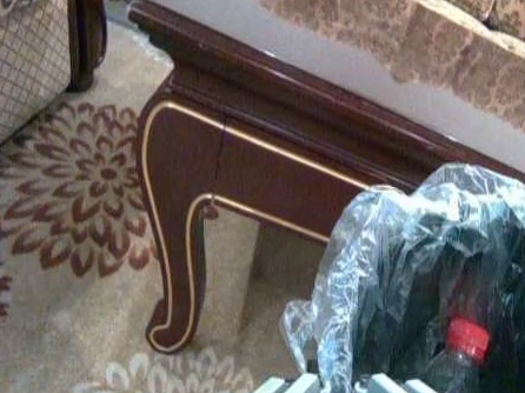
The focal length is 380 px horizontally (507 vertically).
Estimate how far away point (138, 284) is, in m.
0.835
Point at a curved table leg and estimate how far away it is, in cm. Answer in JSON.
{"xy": [180, 135], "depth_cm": 54.7}
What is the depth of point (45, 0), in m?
0.881
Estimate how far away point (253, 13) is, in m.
0.555
